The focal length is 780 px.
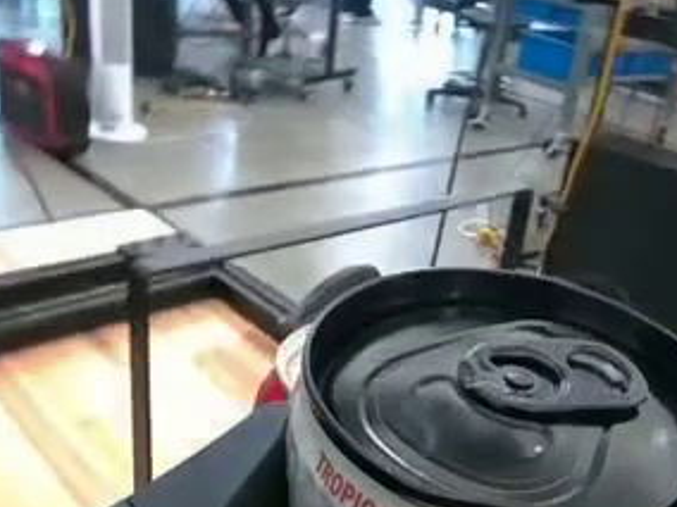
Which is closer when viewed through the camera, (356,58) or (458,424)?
(458,424)

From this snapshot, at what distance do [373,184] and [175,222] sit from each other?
37.68 inches

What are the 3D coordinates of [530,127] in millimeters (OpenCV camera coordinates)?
(1120, -730, 4427)

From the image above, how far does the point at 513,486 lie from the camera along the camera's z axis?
0.257 feet

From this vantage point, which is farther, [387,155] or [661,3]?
[387,155]

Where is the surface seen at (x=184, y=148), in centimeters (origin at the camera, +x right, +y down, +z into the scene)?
(-66.4, -45.9, 356.6)

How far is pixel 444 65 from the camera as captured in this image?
5063 mm

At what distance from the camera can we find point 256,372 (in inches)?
20.79

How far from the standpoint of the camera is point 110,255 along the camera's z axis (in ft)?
2.053

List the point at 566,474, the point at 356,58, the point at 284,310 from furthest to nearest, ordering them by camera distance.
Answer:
the point at 356,58 → the point at 284,310 → the point at 566,474

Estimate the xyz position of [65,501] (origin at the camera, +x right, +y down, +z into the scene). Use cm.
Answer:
(-13.7, 12.6, 40.4)

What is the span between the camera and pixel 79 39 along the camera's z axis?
3.608 metres

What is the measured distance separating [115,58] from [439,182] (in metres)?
1.533

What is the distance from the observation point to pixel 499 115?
4.585 m

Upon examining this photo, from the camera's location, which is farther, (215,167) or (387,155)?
(387,155)

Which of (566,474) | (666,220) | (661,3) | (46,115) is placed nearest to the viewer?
(566,474)

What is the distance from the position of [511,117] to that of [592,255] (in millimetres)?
2324

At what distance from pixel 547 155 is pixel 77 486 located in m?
3.760

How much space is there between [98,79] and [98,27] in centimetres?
21.9

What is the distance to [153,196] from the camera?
303.1 cm

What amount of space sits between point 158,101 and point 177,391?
3.919m

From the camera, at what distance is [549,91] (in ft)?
14.615

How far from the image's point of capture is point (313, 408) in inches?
3.34
